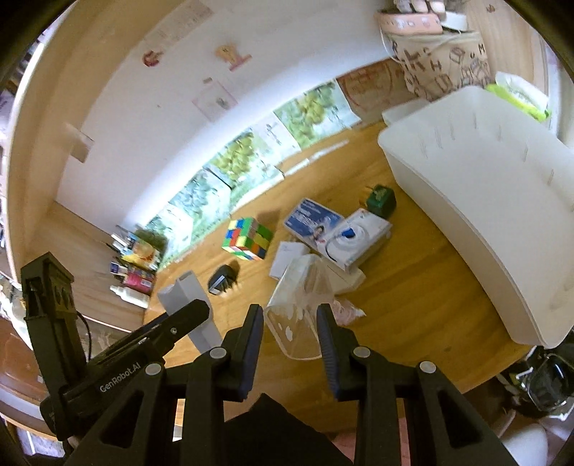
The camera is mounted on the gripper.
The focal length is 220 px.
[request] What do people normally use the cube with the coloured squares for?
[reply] It's a puzzle that people twist to line up the colours.
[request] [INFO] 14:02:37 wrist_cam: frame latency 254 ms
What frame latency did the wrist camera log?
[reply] 254 ms
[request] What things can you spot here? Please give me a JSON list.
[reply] ["black gripper", "wooden table", "large white container", "colourful puzzle cube", "small boxes", "crumpled clear plastic", "basket", "bottles"]
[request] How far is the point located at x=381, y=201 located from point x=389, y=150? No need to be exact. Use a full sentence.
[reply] Point x=389, y=150 lies at a distance from the point located at x=381, y=201 of about 3 inches.
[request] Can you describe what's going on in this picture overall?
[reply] A black gripper reaches over a wooden table scattered with small items, seen through a wide, curved view. A large white container sits on the right side, and a woven-looking basket stands near the top. Shelves or floor areas with bottles and other clutter are visible at the left.
